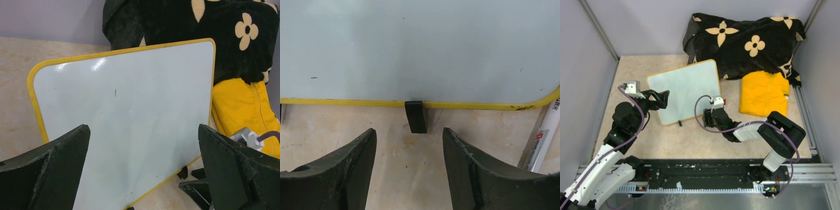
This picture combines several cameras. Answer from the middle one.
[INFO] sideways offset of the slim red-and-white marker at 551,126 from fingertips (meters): 0.10 to the right
